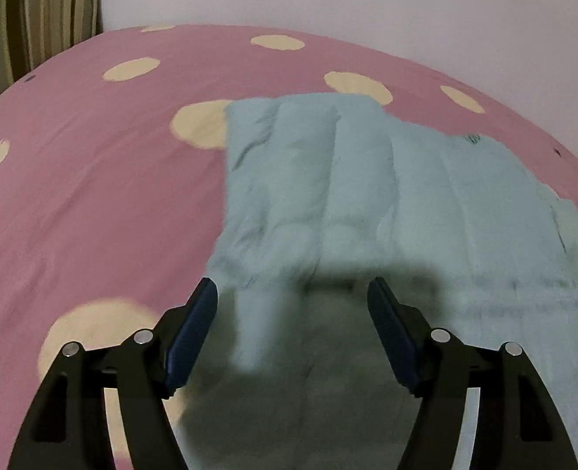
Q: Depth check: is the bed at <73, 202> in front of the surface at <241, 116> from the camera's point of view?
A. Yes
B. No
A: A. Yes
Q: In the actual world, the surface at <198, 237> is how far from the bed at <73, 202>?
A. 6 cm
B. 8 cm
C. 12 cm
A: C. 12 cm
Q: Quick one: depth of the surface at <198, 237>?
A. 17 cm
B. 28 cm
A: A. 17 cm
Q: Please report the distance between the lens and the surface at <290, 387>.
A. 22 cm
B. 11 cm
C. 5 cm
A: B. 11 cm
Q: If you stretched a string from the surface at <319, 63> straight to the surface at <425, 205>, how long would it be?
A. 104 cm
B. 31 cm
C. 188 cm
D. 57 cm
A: B. 31 cm
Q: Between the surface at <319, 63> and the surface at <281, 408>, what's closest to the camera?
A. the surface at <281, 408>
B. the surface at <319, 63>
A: A. the surface at <281, 408>
